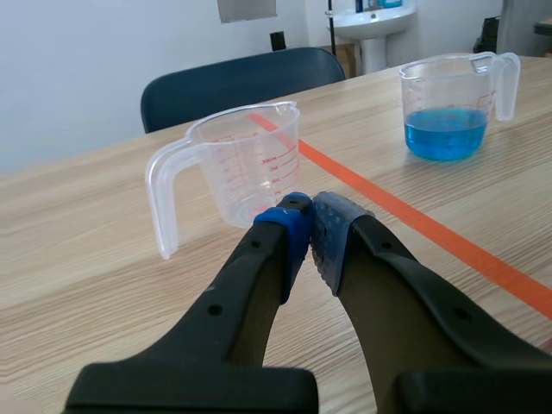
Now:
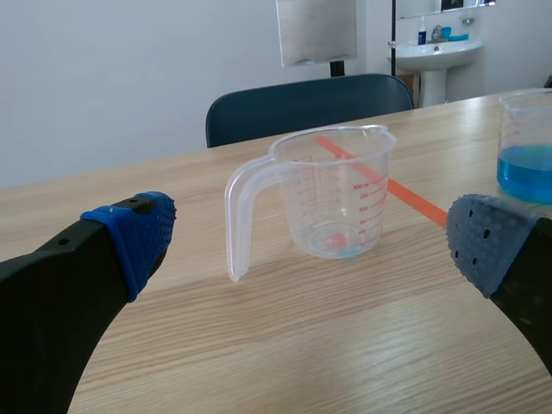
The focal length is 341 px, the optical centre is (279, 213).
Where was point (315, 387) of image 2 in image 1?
hidden
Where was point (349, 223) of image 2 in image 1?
[266, 195]
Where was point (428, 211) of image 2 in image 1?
[346, 177]
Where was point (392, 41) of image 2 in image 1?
[329, 11]
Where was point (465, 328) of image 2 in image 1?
hidden
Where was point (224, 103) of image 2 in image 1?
[158, 85]
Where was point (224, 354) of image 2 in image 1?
[156, 324]
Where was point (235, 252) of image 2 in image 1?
[162, 232]
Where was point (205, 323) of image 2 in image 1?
[139, 299]
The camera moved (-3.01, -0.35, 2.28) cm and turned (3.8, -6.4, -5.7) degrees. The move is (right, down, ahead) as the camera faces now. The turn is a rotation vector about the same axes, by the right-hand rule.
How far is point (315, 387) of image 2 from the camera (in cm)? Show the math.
Match in image 1: hidden, so can't triangulate
Depth by eye ≈ 17.2 cm
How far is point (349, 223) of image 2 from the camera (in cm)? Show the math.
Match in image 1: (266, 195)
Lens distortion: small
Without the rotation = (266, 195) rotated by (-3.8, 6.4, 5.7) degrees = (305, 218)
Shift in x = 305 − 349 = -44 px
Pixels from centre = 305 − 279 = 26 px
Depth = (focal length × move right − pixels from centre × move ahead) ÷ shift = (341 × (-3.01) − 26 × 2.28) ÷ (-44) = (-1026.41 − 59.28) ÷ (-44) = -1085.69 ÷ (-44) = 24.7 cm
